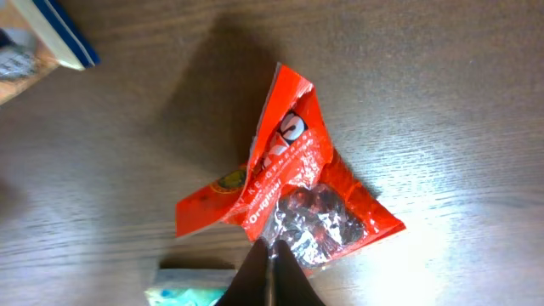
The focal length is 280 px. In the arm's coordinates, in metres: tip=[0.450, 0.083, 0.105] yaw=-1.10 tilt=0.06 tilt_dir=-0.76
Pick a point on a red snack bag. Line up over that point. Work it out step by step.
Red snack bag: at (293, 196)
Spot straight below the gripper: (264, 172)
Gap right in the picture ≈ 0.019 m
Gap up in the picture ≈ -0.022 m
Picture right, in the arm's axes = (cos(yaw), sin(yaw)) = (cos(-1.10), sin(-1.10)) = (0.454, -0.891)
Picture up, in the arm's axes = (-sin(yaw), cos(yaw)) = (0.891, 0.454)
Move = gap right × picture right + gap up × picture up = 0.019 × (0.454, -0.891) + (-0.022) × (0.891, 0.454) = (-0.011, -0.027) m
Target = tip + move = (0.450, 0.083) + (-0.011, -0.027) = (0.439, 0.056) m
Distance to move = √((-0.011)² + (-0.027)²) = 0.029 m
Lined up before moving (within 0.02 m)? 0.029 ≥ 0.02, so no
